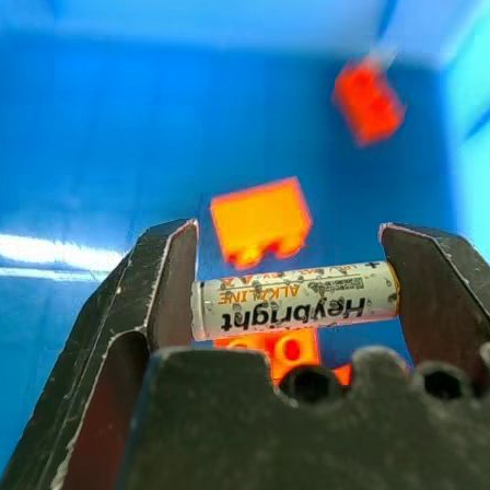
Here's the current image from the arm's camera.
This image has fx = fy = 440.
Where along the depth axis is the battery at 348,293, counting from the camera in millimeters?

roughly 93 millimetres

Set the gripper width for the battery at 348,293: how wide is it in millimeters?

roughly 13 millimetres

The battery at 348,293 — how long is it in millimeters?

roughly 45 millimetres

